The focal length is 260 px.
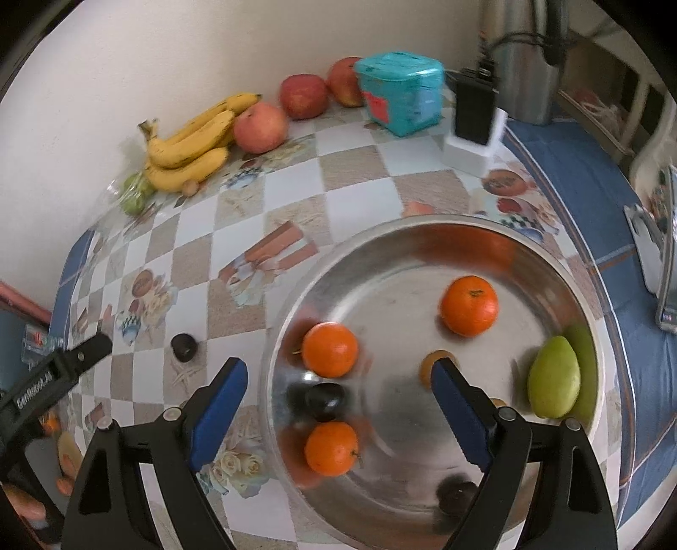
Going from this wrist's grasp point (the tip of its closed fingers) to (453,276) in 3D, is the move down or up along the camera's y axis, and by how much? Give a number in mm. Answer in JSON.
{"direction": "up", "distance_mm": 48}

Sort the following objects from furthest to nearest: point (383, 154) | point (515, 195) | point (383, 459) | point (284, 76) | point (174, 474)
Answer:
point (284, 76), point (383, 154), point (515, 195), point (383, 459), point (174, 474)

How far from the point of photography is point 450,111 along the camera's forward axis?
257 mm

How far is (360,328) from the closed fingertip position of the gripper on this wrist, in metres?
0.058

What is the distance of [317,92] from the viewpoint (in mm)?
274

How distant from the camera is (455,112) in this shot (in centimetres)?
17.2

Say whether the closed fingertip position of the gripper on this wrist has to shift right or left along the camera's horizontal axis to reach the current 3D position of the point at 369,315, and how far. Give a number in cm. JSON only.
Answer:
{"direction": "right", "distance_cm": 2.2}

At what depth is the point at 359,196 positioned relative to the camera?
0.753ft

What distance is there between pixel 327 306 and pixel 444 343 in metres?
0.087

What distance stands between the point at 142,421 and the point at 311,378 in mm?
218

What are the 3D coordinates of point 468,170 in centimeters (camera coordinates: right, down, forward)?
(12.8, -11.8, 21.1)

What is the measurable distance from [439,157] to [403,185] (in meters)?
0.060

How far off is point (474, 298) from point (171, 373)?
27.2 cm

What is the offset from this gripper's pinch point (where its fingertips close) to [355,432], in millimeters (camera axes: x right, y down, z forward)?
(11, 60, 29)

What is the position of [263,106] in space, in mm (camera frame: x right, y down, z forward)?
(-92, -230, 254)

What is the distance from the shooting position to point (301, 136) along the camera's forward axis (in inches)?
11.72

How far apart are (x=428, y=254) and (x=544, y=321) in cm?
10.4

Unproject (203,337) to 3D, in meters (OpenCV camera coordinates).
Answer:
(-0.126, 0.043, 0.219)

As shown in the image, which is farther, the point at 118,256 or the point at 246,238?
the point at 118,256

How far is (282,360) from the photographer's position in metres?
0.164

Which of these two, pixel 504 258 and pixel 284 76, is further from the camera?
pixel 284 76

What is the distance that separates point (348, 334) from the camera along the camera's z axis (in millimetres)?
160

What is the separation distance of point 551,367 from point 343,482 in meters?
0.154

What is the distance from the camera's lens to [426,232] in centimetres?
17.1

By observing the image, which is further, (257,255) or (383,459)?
(257,255)

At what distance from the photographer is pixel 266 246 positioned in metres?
0.236

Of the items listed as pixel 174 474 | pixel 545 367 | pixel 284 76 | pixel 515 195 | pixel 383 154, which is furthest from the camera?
pixel 284 76
